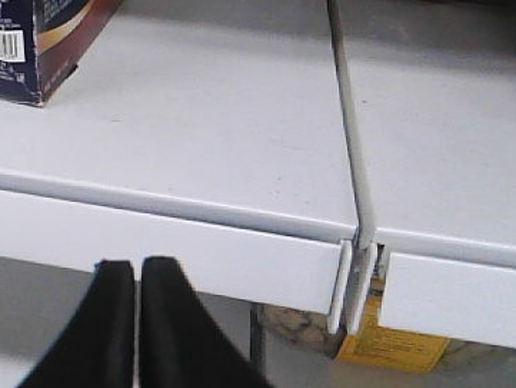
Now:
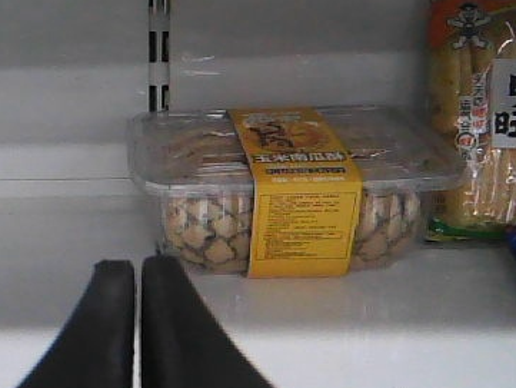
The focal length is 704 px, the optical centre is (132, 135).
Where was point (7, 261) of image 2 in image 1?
hidden
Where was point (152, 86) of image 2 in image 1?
hidden
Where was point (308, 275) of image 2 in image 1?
[391, 373]
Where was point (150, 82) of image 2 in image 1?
hidden
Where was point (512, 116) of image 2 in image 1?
out of view
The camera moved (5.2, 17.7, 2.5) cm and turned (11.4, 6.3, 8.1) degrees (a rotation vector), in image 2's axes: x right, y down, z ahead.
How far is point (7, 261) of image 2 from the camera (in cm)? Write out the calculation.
Match in image 1: hidden, so can't triangulate
Depth by eye ≈ 58.1 cm
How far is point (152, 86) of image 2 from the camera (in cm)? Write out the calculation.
Match in image 1: hidden, so can't triangulate
Depth by eye ≈ 64.4 cm
